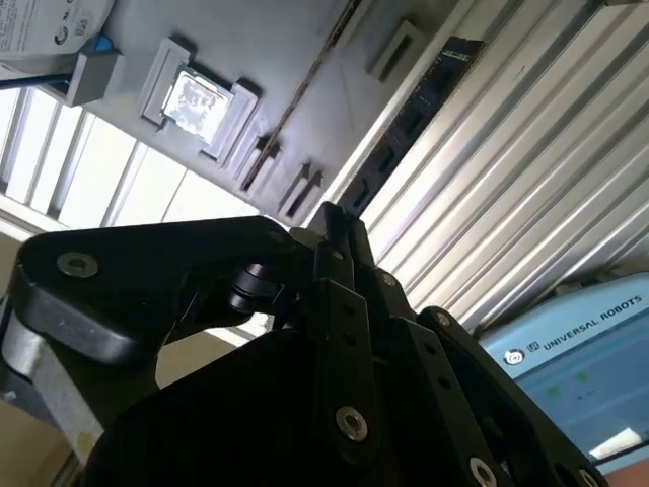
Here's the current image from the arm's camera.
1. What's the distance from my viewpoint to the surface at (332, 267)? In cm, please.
10.8
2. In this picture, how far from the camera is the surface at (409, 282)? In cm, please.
34.0
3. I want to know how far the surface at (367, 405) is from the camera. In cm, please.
6.7
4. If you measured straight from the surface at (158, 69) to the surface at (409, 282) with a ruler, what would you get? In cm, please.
24.3
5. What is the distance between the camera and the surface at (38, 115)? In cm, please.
27.8
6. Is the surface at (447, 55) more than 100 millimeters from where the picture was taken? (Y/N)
Y
